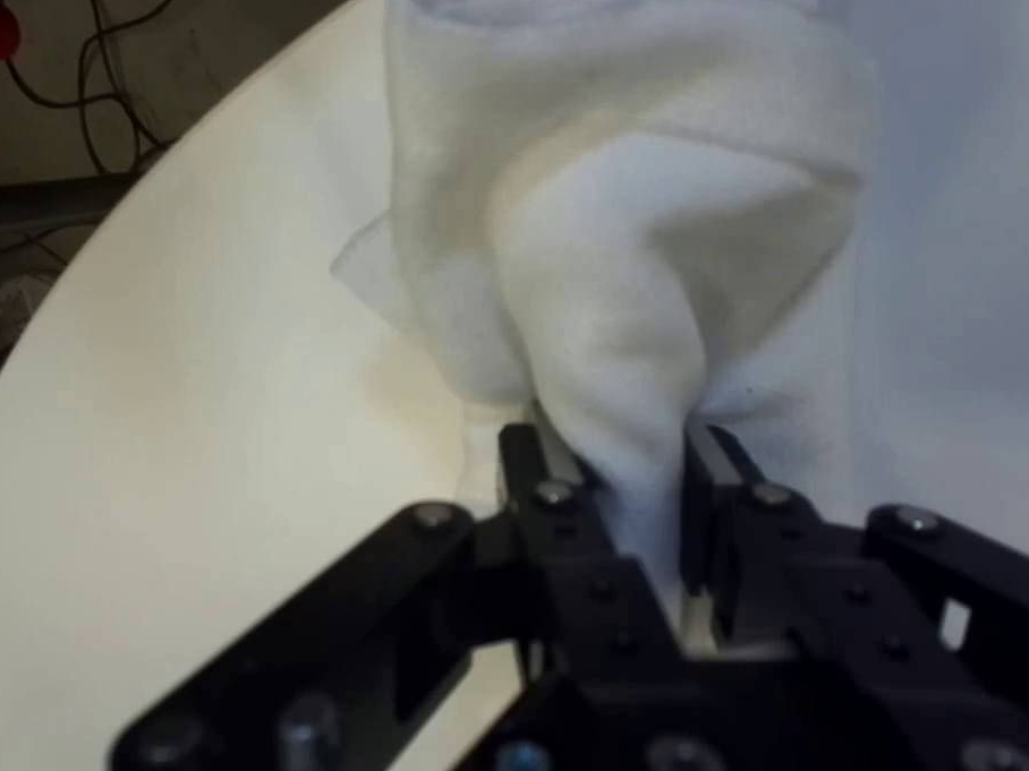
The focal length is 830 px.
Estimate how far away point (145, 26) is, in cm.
114.4
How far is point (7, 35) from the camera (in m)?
0.33
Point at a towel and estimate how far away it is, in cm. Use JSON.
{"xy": [604, 257], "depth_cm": 13.9}
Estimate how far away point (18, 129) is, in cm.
126.8
